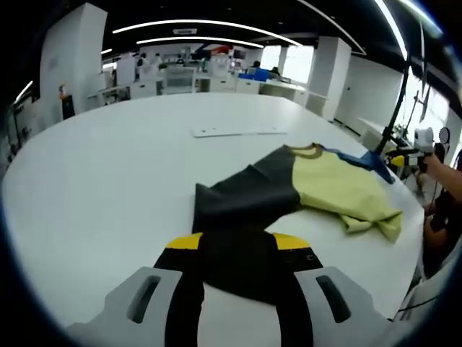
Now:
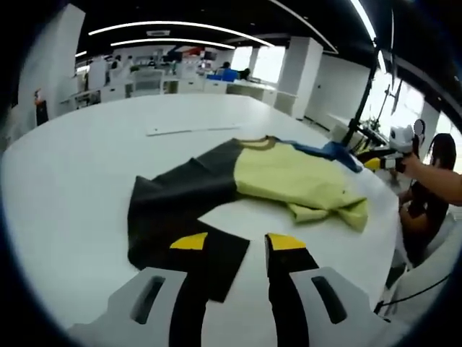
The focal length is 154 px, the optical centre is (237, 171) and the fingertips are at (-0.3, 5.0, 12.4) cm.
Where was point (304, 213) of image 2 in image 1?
[354, 224]
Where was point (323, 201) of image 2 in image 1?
[368, 213]
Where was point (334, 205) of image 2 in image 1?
[377, 218]
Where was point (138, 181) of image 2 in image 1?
[199, 189]
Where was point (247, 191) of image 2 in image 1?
[307, 202]
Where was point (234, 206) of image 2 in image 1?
[294, 216]
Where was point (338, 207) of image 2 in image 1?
[380, 220]
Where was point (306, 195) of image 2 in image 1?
[356, 207]
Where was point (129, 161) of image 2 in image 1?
[180, 165]
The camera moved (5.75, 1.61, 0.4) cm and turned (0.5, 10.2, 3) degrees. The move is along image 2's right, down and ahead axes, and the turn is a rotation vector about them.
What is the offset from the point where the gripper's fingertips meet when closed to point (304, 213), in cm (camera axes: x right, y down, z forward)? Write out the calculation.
In image 1: (354, 224)
Lens distortion: too large to triangulate
Depth by eye ≈ 20.8 cm
Right of the camera ≈ 10.1 cm
Down from the camera ≈ 6.3 cm
Offset = (right, down, depth) - fingertips = (10.1, 6.3, 20.8) - (-0.3, 5.0, 12.4) = (10.4, 1.3, 8.4) cm
Would closing now pinch that exact spot? no
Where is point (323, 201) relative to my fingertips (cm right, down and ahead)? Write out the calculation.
In image 1: (368, 213)
Lens distortion: too large to triangulate
Depth by eye ≈ 22.6 cm
Right of the camera ≈ 14.5 cm
Down from the camera ≈ 5.1 cm
Offset = (right, down, depth) - fingertips = (14.5, 5.1, 22.6) - (-0.3, 5.0, 12.4) = (14.8, 0.1, 10.2) cm
Would closing now pinch that exact spot? no
